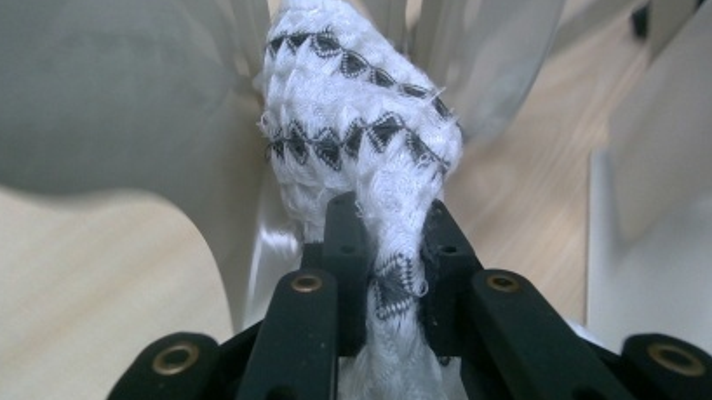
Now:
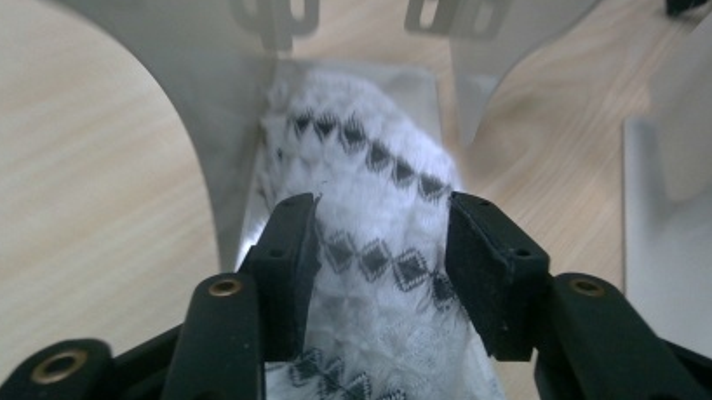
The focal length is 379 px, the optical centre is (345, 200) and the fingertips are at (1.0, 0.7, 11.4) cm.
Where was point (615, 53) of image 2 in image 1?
[585, 82]
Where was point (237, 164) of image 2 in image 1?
[237, 215]
